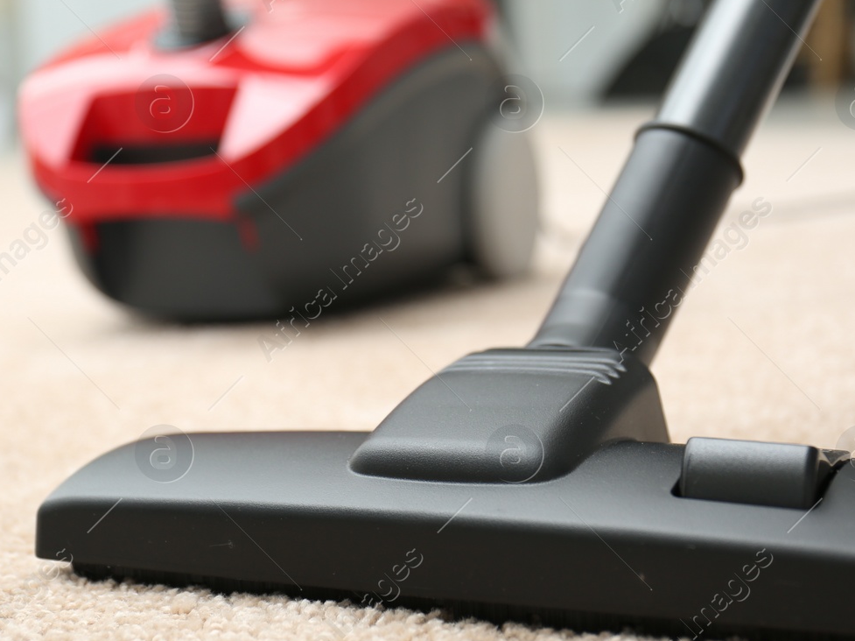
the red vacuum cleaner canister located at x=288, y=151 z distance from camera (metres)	1.134
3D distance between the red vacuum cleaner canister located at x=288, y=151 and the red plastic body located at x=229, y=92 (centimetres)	5.2
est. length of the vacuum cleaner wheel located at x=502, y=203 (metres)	0.105
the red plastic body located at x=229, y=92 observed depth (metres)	1.150
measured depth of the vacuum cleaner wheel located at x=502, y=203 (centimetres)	130.2
